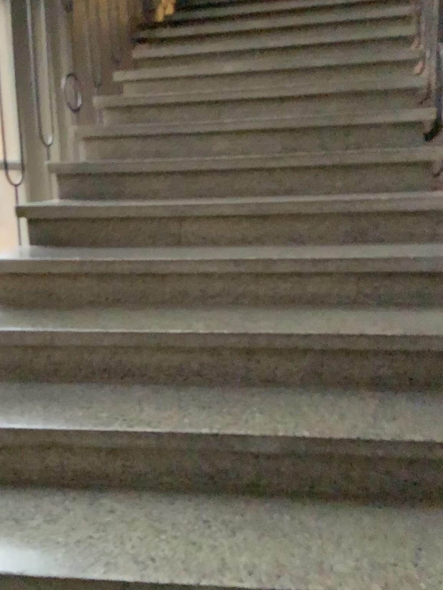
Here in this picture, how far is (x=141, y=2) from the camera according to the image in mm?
3978

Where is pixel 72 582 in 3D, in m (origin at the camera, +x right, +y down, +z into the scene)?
(-0.29, 0.56, 1.15)

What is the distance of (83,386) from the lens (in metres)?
1.68

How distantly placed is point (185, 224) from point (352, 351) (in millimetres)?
910

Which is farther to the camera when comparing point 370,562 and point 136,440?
point 136,440

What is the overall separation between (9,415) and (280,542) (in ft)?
2.41

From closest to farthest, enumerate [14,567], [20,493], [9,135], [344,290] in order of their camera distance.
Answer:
[14,567], [20,493], [344,290], [9,135]

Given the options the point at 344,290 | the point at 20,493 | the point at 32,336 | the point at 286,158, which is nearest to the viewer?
the point at 20,493

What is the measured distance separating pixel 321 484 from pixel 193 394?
0.40m

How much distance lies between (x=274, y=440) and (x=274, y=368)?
29 cm

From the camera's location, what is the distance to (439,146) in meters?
2.34

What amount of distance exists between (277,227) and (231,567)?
4.39 ft

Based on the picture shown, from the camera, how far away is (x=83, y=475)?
4.84 ft

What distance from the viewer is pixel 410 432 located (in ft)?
4.50

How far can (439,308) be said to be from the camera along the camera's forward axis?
1.77 m

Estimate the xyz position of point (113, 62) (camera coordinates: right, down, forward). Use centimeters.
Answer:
(-65, -139, 358)

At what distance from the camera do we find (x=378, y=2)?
12.3 feet

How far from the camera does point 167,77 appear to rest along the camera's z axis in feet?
11.2

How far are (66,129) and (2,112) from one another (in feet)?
2.51

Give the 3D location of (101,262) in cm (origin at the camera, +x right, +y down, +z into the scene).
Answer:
(-40, -11, 201)

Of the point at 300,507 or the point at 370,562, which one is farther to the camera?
the point at 300,507

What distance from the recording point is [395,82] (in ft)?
9.90
